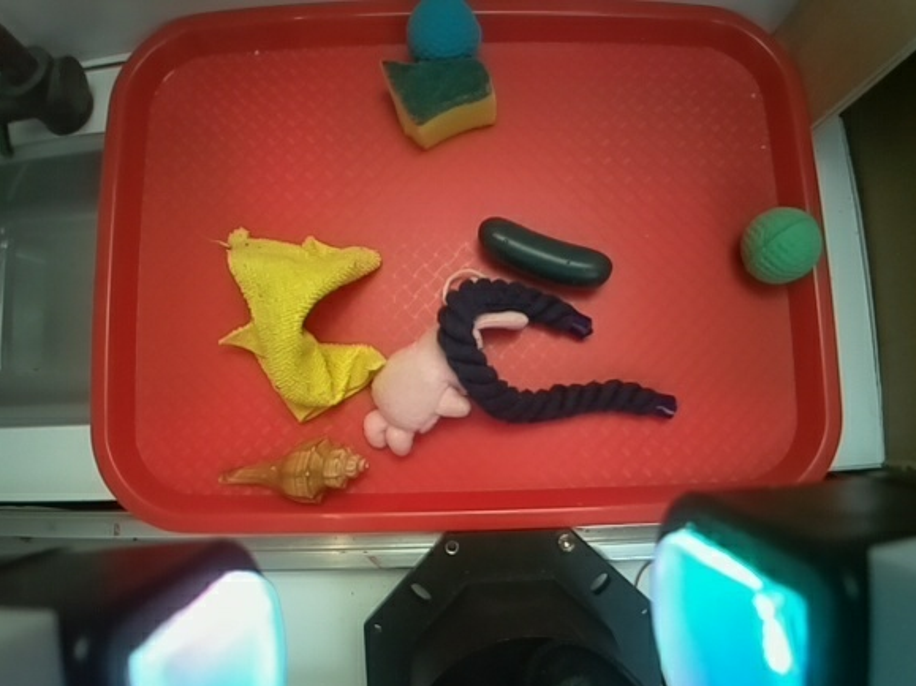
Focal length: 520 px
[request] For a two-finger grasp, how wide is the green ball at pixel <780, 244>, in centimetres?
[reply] 4.1 centimetres
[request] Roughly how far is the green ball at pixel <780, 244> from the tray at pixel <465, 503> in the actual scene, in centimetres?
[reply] 21.6 centimetres
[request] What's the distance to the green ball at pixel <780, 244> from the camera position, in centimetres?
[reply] 26.7 centimetres
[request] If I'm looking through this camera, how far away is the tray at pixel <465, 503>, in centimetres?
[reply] 27.9 centimetres
